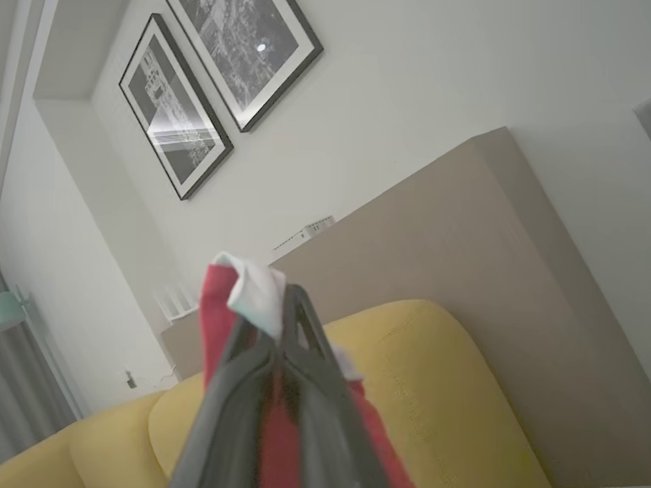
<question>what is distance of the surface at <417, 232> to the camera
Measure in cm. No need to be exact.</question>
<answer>94 centimetres.</answer>
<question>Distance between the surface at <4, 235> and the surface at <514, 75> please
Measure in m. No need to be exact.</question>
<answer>3.49 metres.</answer>
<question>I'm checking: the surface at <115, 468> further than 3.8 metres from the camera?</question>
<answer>No.</answer>
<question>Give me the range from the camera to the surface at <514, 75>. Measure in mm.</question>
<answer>998 millimetres.</answer>
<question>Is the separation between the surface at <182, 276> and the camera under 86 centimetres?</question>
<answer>No.</answer>
